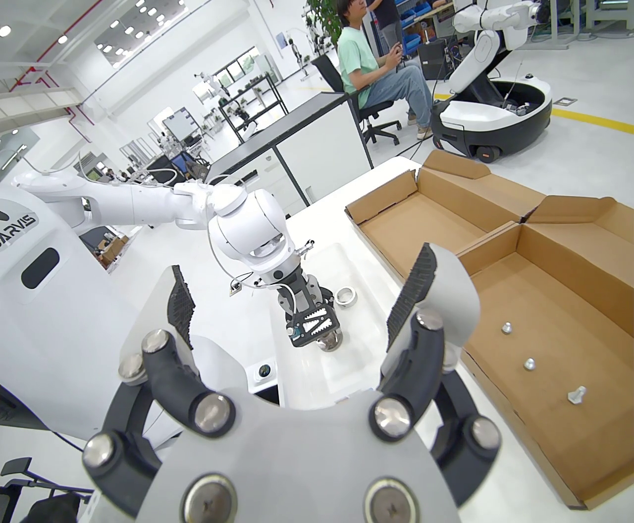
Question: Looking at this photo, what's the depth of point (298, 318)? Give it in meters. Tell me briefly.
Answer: About 0.33 m from the camera.

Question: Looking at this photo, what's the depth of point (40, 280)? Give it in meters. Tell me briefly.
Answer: About 0.29 m from the camera.

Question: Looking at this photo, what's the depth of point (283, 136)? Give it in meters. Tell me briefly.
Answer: About 0.97 m from the camera.

